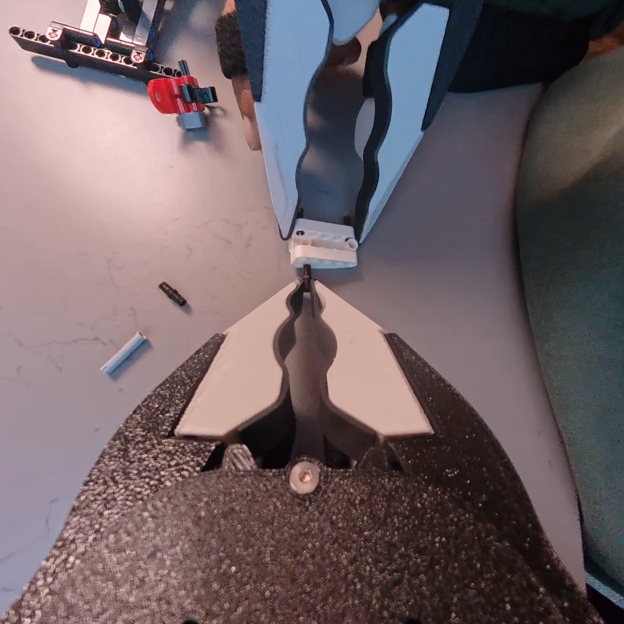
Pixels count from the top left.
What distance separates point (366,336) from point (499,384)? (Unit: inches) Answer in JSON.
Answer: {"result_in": 4.9}
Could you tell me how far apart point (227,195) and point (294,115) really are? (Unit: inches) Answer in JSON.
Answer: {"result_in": 2.7}
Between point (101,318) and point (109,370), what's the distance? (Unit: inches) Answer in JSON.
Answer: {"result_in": 1.1}
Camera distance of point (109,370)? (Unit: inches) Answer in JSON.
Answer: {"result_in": 5.2}
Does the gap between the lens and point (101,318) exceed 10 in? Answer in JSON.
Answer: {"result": false}
